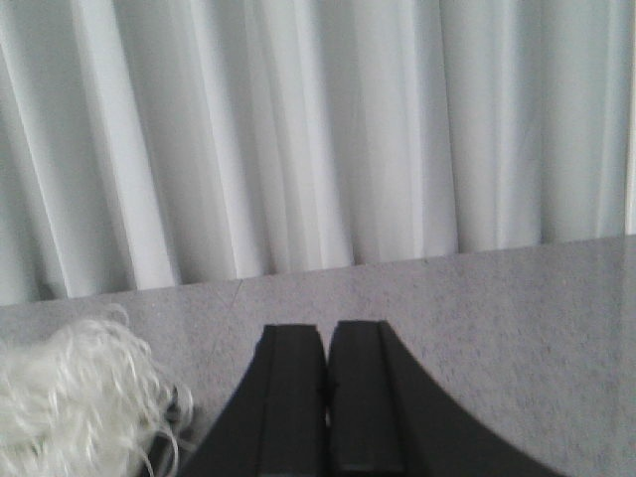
**Question:** What is the true 3D distance from pixel [139, 50] to pixel [559, 107]?
(A) 0.332m
(B) 0.190m
(C) 0.579m
**Answer:** C

**Question:** What is the true 3D distance from pixel [508, 289] to pixel [20, 360]?
(A) 0.502m
(B) 0.334m
(C) 1.133m
(D) 0.754m
**Answer:** A

**Question:** What is the true 3D distance from pixel [350, 312] to pixel [240, 421]?
(A) 0.733m
(B) 0.362m
(C) 0.516m
(D) 0.255m
**Answer:** C

